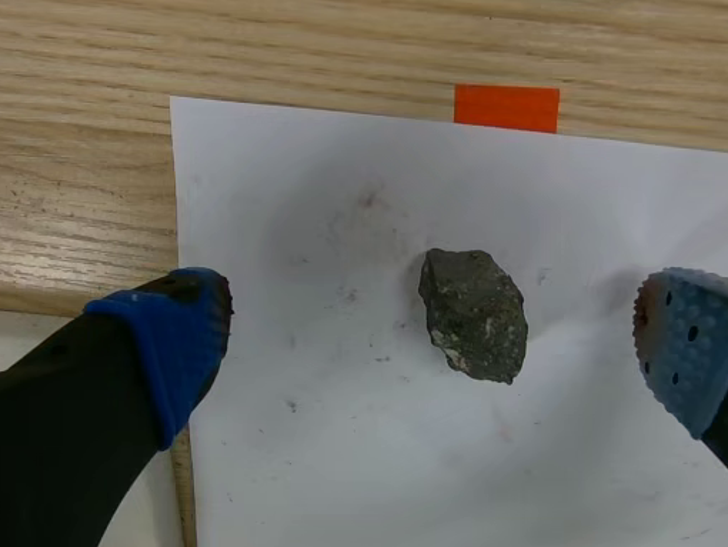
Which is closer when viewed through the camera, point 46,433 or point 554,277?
point 46,433

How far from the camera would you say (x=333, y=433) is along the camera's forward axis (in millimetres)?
143

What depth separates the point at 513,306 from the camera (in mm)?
109

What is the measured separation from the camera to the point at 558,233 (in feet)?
0.384

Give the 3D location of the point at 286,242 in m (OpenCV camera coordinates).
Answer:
(-0.017, -0.007, 0.125)

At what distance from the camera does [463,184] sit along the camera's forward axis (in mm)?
116

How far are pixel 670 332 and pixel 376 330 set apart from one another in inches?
2.43

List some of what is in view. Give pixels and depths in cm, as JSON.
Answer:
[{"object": "white paper", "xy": [354, 516], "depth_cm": 15.3}]

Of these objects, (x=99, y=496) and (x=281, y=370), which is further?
(x=281, y=370)

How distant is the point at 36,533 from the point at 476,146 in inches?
3.77

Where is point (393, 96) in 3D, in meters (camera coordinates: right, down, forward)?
(0.006, -0.035, 0.111)

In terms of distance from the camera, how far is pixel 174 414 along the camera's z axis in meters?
0.096

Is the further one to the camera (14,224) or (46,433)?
(14,224)

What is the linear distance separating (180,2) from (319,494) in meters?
0.122

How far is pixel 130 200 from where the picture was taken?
0.126 m

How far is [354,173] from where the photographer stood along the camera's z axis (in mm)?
118

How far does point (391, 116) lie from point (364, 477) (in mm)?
93

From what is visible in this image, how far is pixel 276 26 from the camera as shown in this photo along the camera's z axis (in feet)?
0.359
